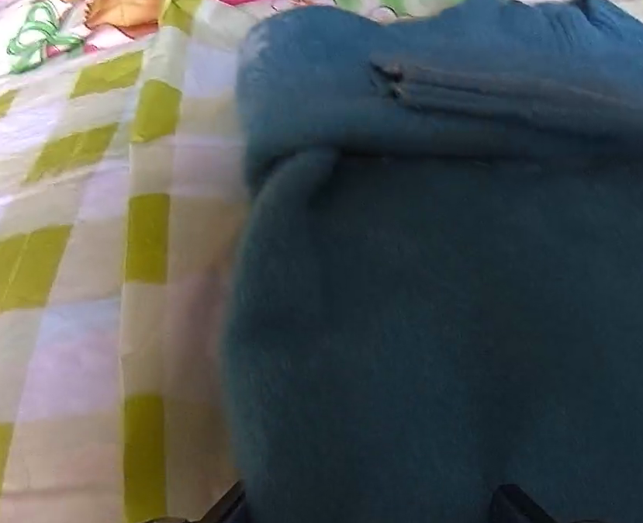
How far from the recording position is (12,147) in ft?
1.157

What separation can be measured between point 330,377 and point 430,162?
126 millimetres

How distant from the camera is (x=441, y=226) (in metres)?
0.228

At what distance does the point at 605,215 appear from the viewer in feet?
0.746

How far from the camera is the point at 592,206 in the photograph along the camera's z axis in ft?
0.763

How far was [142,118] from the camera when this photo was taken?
307 mm

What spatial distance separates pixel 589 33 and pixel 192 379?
0.360 m

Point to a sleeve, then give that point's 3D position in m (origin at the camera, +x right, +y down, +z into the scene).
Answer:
(526, 91), at (0.094, -0.084, 0.256)

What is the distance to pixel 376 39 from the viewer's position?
0.319 m

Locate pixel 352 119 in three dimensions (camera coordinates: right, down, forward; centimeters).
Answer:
(1.3, -6.4, 25.5)

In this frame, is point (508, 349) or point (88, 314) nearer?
point (508, 349)

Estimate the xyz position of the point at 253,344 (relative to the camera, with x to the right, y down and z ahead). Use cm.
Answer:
(-2.2, 2.6, 18.4)

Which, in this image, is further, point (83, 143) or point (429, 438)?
point (83, 143)

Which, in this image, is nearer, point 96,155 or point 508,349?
point 508,349

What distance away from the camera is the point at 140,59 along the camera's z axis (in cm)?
41.8

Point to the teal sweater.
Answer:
(565, 304)

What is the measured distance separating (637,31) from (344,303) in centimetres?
34.5

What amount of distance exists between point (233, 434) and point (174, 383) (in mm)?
27

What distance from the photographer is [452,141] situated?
0.257m
